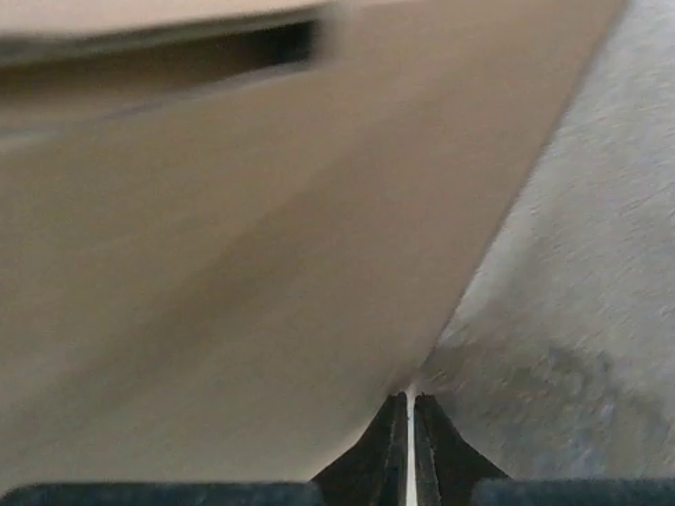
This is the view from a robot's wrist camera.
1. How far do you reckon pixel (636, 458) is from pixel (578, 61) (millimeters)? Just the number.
70
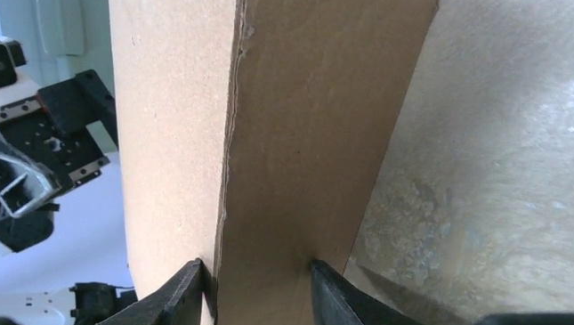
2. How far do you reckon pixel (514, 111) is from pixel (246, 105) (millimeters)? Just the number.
64
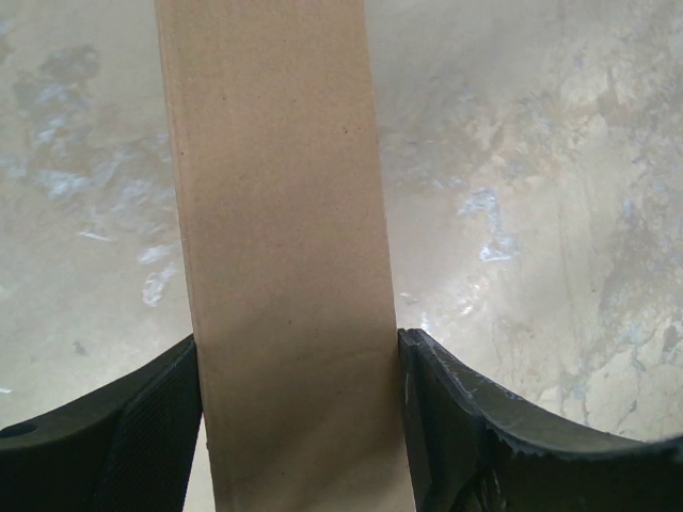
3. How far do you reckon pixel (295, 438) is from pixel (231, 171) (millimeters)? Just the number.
78
